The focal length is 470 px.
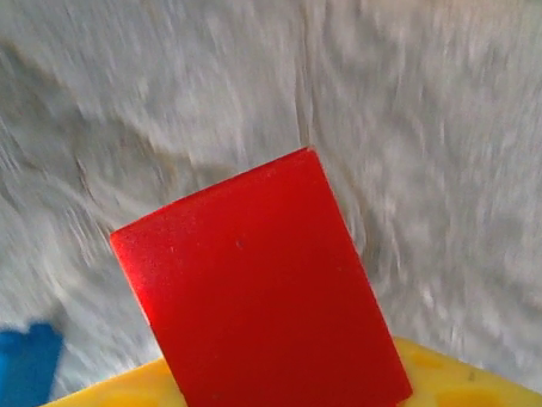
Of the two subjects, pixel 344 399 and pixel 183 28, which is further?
pixel 183 28

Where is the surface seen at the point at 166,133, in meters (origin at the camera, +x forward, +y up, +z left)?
(0.191, 0.029, 0.042)

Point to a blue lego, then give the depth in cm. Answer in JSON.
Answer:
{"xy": [5, 381], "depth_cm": 16.3}

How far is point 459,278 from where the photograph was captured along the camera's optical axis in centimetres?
16.1

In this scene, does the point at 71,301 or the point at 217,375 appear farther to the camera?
the point at 71,301

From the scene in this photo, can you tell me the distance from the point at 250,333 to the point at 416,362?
32 millimetres

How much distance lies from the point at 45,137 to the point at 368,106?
0.137m

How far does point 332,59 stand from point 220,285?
13.3 cm

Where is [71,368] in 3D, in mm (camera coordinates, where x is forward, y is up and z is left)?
(192, -66, 80)

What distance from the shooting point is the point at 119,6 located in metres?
0.201

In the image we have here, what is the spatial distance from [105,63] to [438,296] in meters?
0.164

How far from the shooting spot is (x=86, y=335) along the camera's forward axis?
19.1 centimetres

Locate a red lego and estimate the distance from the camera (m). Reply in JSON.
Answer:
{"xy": [262, 304], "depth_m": 0.067}

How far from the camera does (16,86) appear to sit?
20.9cm

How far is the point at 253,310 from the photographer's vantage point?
0.068m

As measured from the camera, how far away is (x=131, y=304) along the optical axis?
0.617 ft

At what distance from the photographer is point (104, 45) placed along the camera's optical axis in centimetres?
20.1

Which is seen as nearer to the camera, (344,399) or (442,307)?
(344,399)

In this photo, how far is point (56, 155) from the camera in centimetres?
20.2
